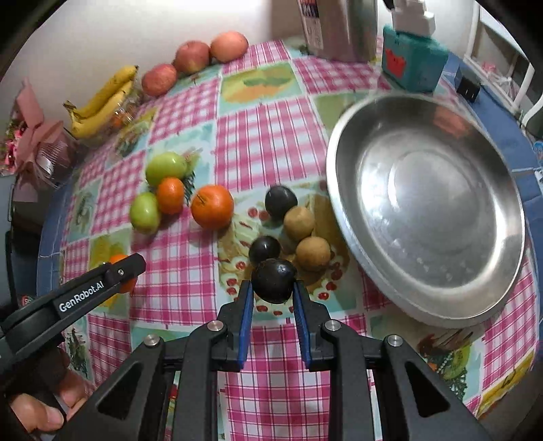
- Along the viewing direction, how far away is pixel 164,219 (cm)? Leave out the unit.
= 21.5
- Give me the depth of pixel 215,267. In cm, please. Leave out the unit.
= 18.4
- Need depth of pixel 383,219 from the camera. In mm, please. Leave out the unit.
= 160
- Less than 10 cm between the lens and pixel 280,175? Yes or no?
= no
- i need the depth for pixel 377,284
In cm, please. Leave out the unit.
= 11.9
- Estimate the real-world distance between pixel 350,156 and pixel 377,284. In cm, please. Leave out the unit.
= 11.2
